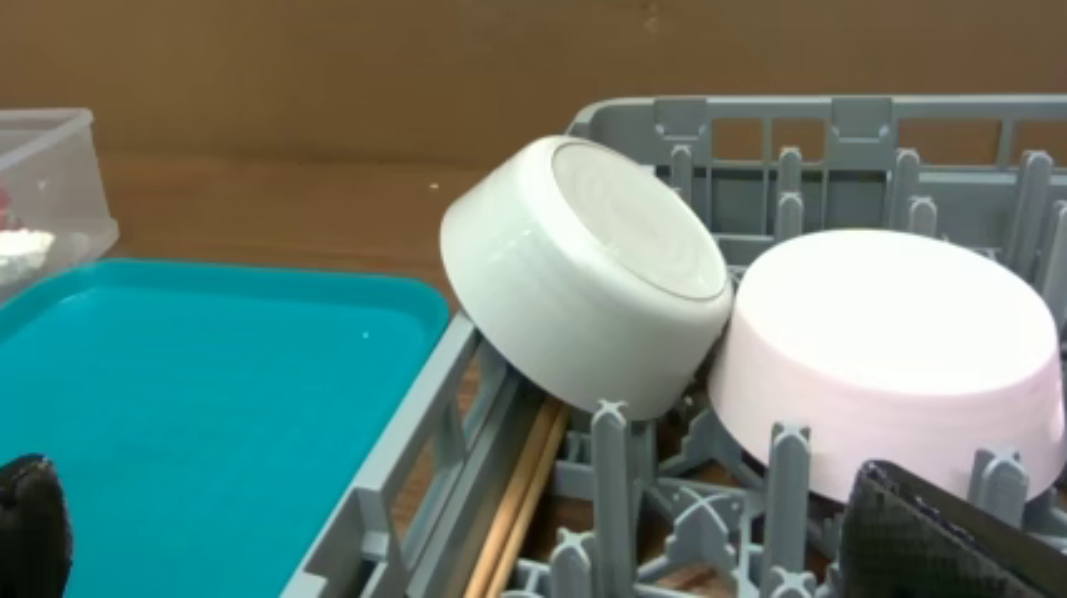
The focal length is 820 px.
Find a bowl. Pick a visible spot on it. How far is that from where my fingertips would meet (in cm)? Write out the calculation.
Where the fingertips would meet: pixel (449, 502), depth ~ 9.5 cm
Bowl: pixel (584, 261), depth ~ 26.7 cm
Forward = object depth - fingertip depth = 26.7 - 9.5 = 17.2 cm
Right of the fingertips ~ 4.4 cm
Down from the fingertips ~ -1.6 cm
Distance = sqrt(forward**2 + right**2 + down**2) = sqrt(17.2**2 + 4.4**2 + (-1.6)**2) = 17.8 cm
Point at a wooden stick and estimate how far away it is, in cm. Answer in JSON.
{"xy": [504, 516], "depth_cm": 29.0}
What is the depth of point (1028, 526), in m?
0.280
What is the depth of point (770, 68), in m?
0.560
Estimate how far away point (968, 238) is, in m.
0.426
